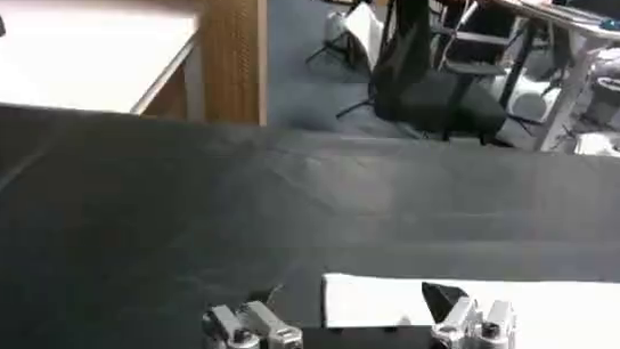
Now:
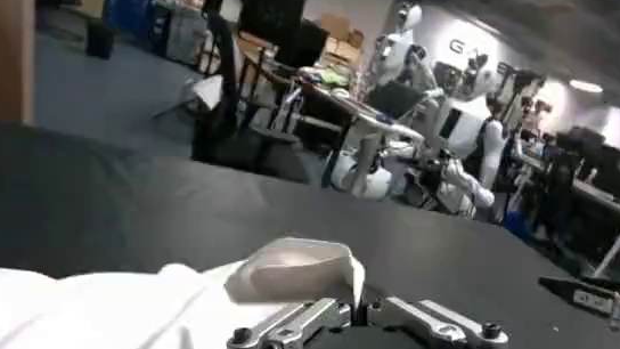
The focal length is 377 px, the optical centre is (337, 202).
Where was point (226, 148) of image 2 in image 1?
[415, 92]
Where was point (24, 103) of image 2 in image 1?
[256, 83]
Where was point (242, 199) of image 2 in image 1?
out of view
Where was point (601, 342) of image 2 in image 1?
out of view
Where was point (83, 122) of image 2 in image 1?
hidden
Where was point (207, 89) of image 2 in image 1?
[356, 21]
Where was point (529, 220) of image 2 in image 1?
out of view
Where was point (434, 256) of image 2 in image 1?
out of view
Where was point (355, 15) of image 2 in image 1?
out of view
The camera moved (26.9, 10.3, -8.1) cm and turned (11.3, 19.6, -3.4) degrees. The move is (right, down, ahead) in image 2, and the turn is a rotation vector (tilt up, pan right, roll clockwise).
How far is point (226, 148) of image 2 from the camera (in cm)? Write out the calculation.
In image 1: (415, 92)
Lens distortion: small
With the camera's turn undone = (415, 92) rotated by (-11.3, -19.6, 3.4) degrees = (288, 172)
Shift in x = 288 - 226 = 62 px
Pixels from centre = 288 - 337 = -49 px
Depth = (focal length * move right - pixels from centre * move ahead) / shift = (377 * 26.9 - (-49) * (-8.1)) / 62 = (10141.3 - 396.9) / 62 = 9744.4 / 62 = 157.2 cm
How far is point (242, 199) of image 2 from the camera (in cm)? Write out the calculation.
In image 1: out of view, so can't triangulate
Estimated depth ≈ 50.6 cm
